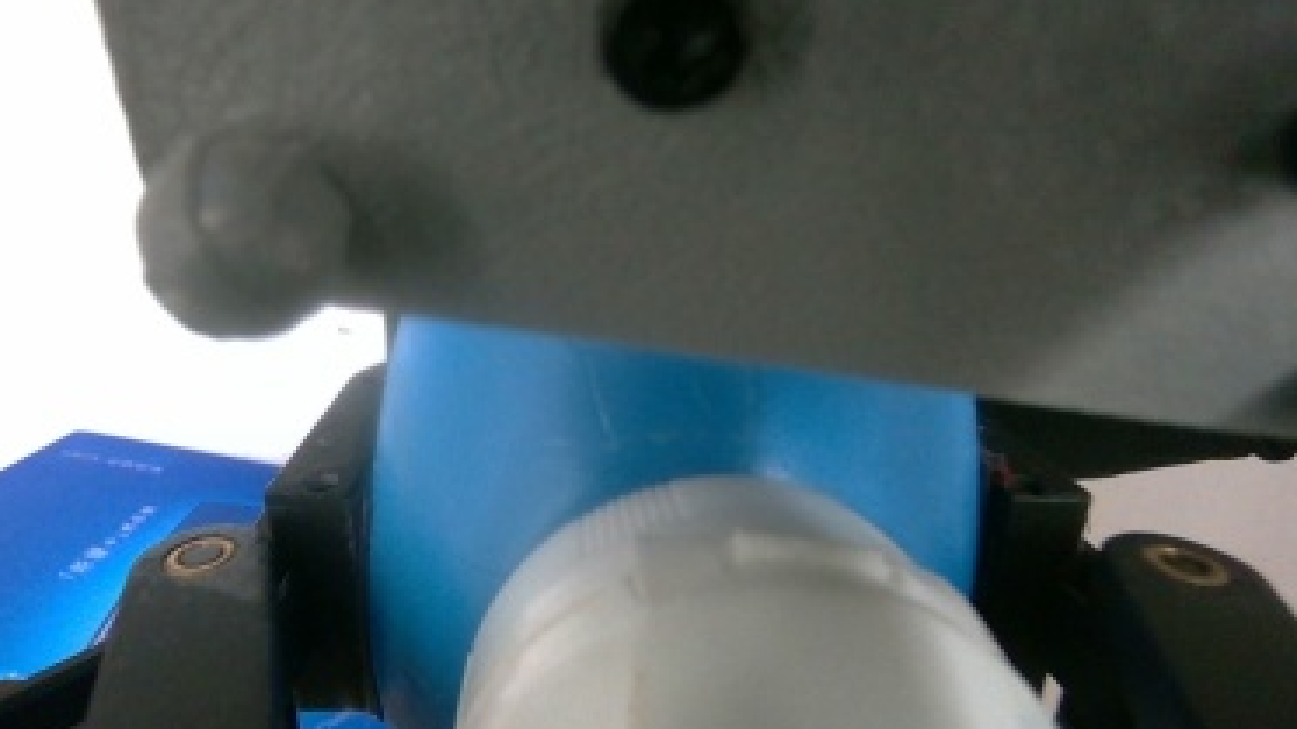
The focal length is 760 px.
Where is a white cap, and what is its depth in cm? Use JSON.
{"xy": [744, 657], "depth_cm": 4.7}
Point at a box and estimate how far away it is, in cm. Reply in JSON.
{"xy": [43, 552], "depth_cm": 27.9}
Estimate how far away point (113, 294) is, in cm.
35.6
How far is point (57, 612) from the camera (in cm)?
25.2
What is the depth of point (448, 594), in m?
0.069
